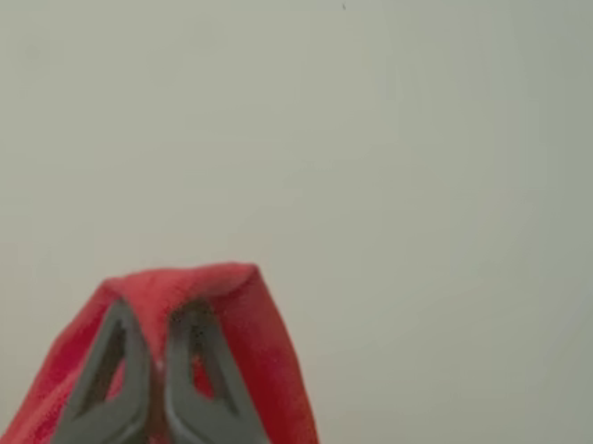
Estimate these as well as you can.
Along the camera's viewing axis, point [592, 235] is 38 centimeters out.
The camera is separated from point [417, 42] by 37 centimeters.
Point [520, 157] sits 37 centimeters from the camera.
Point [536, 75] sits 37 centimeters from the camera.
